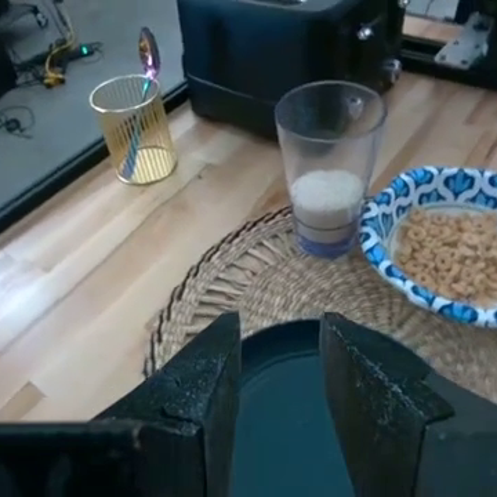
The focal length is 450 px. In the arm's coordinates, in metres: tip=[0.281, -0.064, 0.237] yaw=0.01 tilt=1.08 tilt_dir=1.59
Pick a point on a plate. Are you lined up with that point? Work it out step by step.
Plate: pixel (280, 394)
Where the gripper would land if it went straight down: below the picture
Offset right in the picture ≈ 0.014 m
Offset up in the picture ≈ 0.086 m
Picture right, in the arm's axes = (cos(yaw), sin(yaw)) = (cos(0.01), sin(0.01)) = (1.000, 0.010)
Picture up, in the arm's axes = (-sin(yaw), cos(yaw)) = (-0.010, 1.000)
Move = offset right × picture right + offset up × picture up = 0.014 × (1.000, 0.010) + 0.086 × (-0.010, 1.000) = (0.013, 0.086) m
Goal = tip + move = (0.281, -0.064) + (0.013, 0.086) = (0.294, 0.022) m
Length of the move = √(0.013² + 0.086²) = 0.087 m
Lined up (within 0.02 m)? 0.087 ≥ 0.02, so no
